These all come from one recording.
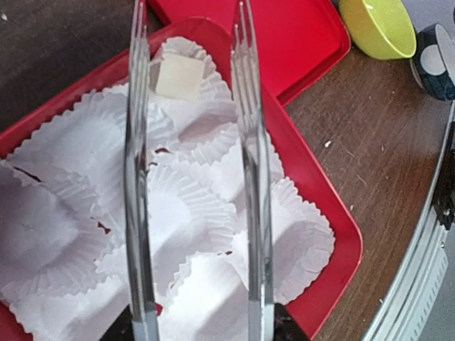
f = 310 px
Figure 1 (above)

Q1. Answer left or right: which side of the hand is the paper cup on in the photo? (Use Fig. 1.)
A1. left

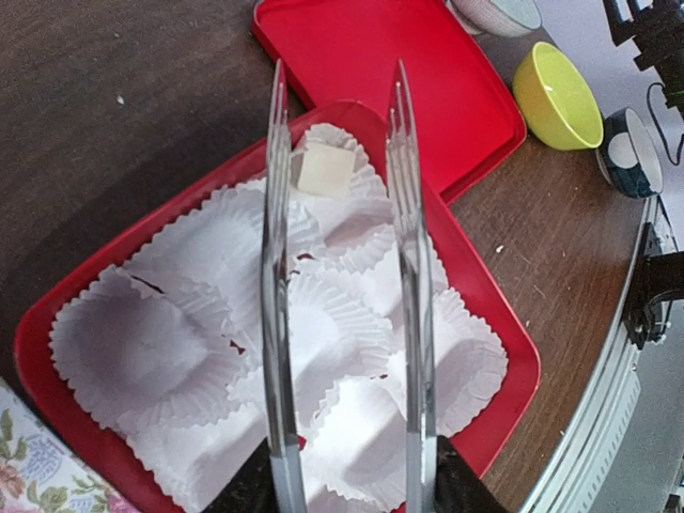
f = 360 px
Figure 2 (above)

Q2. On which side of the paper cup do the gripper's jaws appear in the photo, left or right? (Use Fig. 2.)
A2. right

